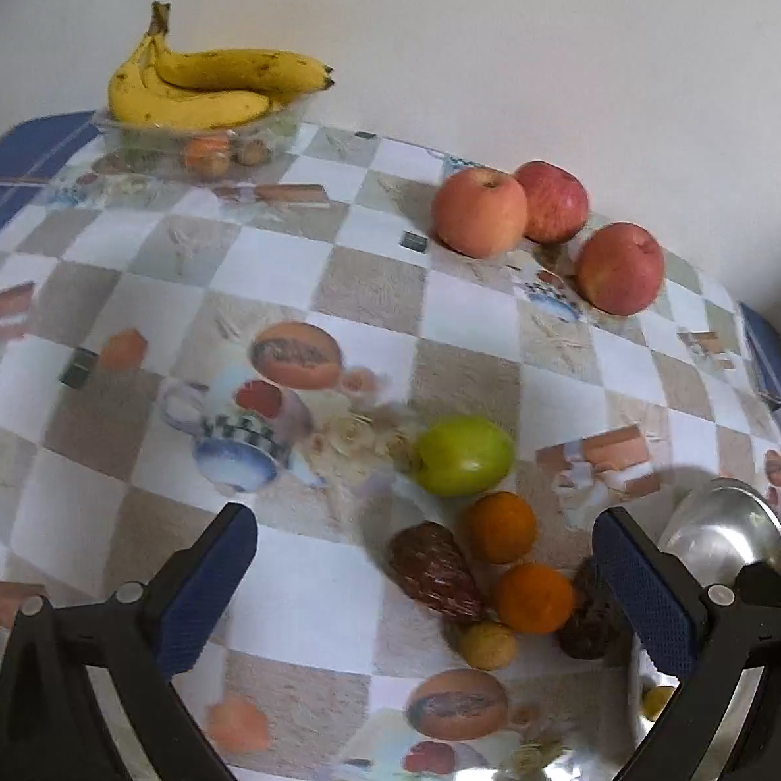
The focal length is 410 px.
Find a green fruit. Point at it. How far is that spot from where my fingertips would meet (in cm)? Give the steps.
Where the fingertips would meet: pixel (420, 493), depth ≈ 13.1 cm
Green fruit: pixel (463, 455), depth ≈ 17.9 cm
Forward = object depth - fingertip depth = 17.9 - 13.1 = 4.8 cm
Right of the fingertips ≈ 1.9 cm
Down from the fingertips ≈ -0.5 cm
Distance = sqrt(forward^2 + right^2 + down^2) = sqrt(4.8^2 + 1.9^2 + (-0.5)^2) = 5.2 cm
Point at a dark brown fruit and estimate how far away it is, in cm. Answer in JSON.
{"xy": [430, 568], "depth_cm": 15.6}
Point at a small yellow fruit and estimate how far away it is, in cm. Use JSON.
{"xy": [485, 645], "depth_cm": 15.2}
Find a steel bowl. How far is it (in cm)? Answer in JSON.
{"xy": [723, 527], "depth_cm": 23.9}
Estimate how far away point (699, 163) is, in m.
0.32
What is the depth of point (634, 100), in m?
0.28
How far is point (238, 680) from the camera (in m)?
0.13
